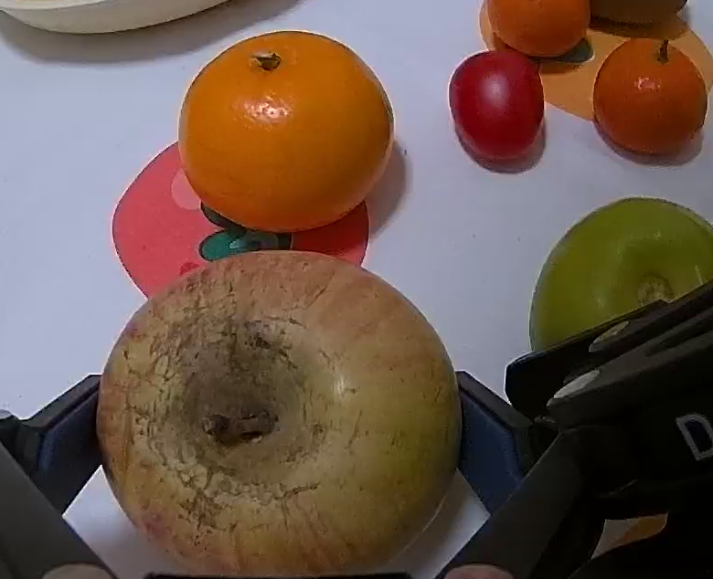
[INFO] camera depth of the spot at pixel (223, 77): 175 mm
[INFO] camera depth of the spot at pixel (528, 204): 204 mm
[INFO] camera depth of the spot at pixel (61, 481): 109 mm
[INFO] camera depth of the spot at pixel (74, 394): 122 mm
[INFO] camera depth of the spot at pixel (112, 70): 251 mm
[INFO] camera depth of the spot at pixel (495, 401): 129 mm
